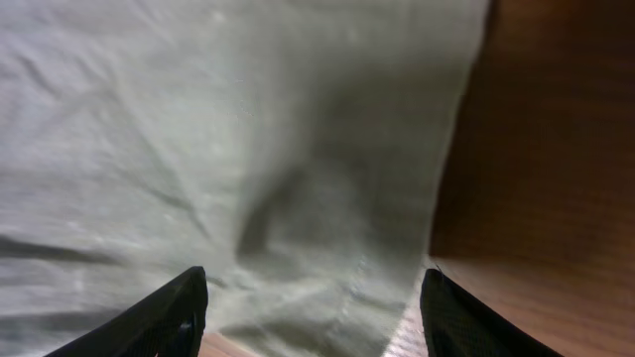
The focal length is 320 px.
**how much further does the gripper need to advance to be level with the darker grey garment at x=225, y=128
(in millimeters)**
45 millimeters

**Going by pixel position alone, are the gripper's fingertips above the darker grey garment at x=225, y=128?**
no

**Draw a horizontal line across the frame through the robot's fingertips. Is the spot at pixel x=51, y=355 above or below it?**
below

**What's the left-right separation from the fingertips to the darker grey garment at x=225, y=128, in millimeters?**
33 millimeters to the left

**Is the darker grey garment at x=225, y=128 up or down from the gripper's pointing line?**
up

